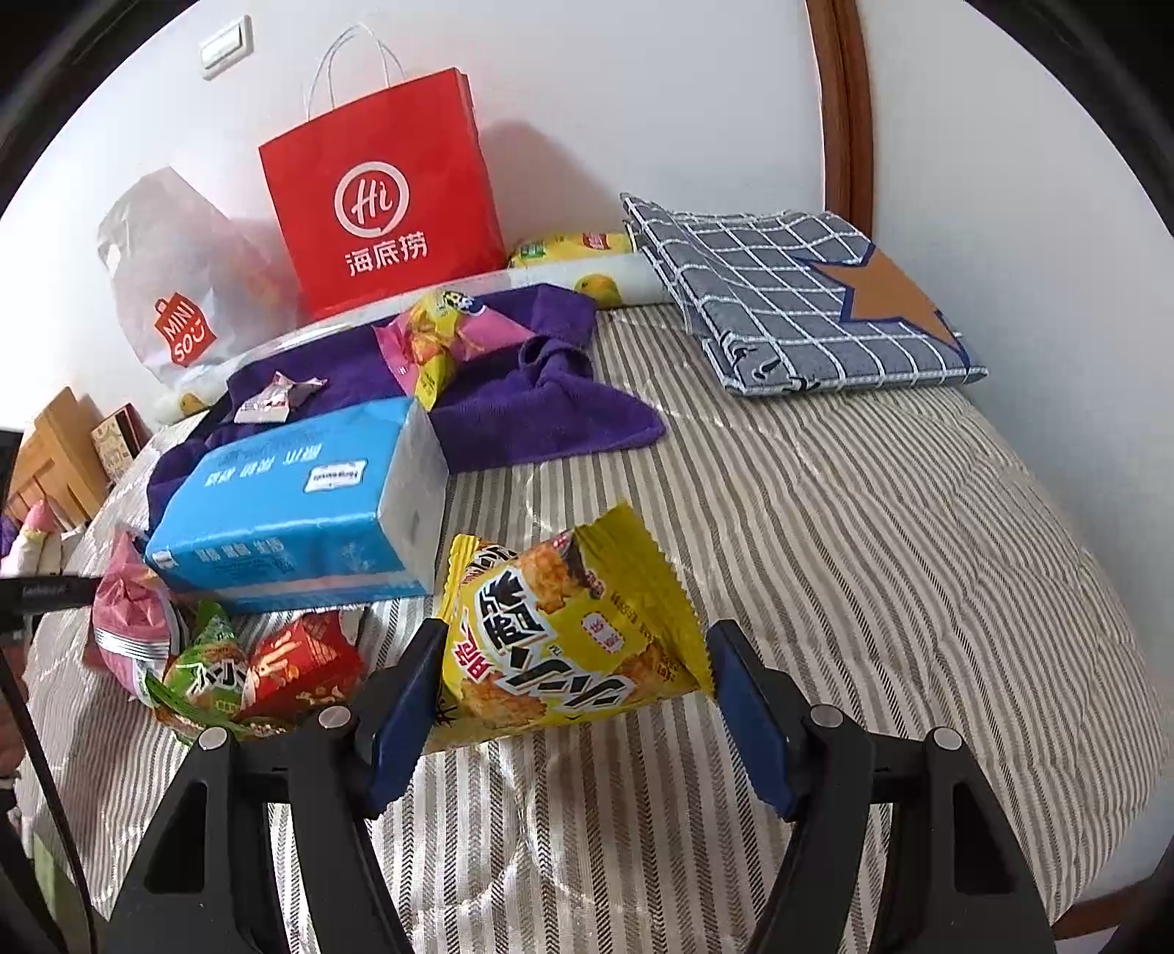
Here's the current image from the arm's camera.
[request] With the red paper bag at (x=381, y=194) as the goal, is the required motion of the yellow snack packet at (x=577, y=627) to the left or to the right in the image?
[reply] left
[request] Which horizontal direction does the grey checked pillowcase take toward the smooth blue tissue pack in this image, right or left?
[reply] left
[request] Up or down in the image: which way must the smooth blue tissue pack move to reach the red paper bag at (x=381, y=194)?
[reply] up
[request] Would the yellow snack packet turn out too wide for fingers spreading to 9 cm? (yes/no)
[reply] No.
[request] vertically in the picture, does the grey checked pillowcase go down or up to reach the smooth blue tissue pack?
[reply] down
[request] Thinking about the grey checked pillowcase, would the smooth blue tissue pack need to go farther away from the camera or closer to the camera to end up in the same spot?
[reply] farther
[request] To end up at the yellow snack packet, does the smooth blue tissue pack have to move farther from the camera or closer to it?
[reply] closer
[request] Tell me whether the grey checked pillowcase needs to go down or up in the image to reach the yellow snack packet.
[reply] down
